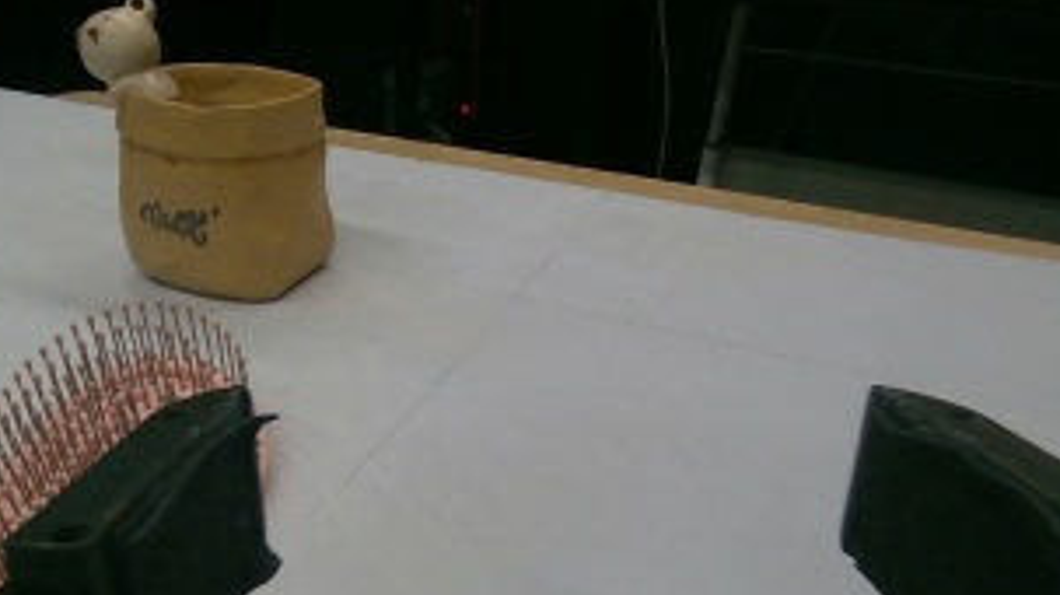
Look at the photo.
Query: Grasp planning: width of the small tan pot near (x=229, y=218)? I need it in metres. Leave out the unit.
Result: 0.077
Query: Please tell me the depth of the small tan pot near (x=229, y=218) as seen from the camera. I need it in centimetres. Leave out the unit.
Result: 28.2
